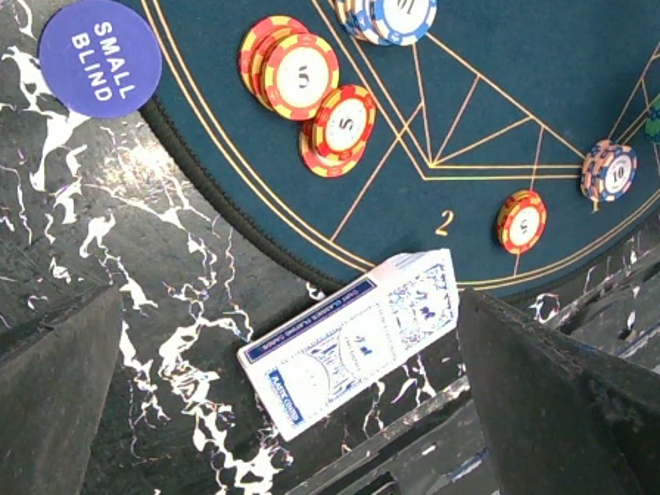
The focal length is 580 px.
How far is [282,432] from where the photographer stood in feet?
1.12

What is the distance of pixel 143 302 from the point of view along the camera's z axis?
0.28 m

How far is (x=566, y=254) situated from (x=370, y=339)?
0.20m

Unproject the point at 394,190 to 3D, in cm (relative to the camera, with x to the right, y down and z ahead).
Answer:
(3.7, -3.3, 33.9)

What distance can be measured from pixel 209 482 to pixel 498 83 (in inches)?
11.78

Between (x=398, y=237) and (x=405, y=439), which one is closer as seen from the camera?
(x=398, y=237)

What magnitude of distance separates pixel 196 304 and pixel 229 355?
0.134 ft

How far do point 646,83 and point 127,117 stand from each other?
1.217 ft

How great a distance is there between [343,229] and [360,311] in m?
0.05

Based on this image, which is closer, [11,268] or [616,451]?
[616,451]

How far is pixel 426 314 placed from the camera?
36.2 centimetres

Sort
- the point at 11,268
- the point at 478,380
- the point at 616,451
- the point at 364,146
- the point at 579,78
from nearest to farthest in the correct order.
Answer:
the point at 616,451, the point at 478,380, the point at 11,268, the point at 364,146, the point at 579,78

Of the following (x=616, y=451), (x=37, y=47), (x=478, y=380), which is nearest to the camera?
(x=616, y=451)

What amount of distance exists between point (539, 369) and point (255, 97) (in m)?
0.21

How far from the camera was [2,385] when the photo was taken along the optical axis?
89 mm

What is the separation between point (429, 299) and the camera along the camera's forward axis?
0.36 metres

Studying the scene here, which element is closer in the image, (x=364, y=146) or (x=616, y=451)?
(x=616, y=451)

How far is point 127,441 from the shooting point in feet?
1.02

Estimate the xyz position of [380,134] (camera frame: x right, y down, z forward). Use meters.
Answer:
(0.028, -0.062, 0.319)

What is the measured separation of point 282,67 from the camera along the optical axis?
260mm

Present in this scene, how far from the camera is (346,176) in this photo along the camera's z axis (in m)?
0.32

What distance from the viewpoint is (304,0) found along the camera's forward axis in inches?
10.55

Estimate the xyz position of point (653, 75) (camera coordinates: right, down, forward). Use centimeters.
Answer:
(23.6, -12.5, 42.9)
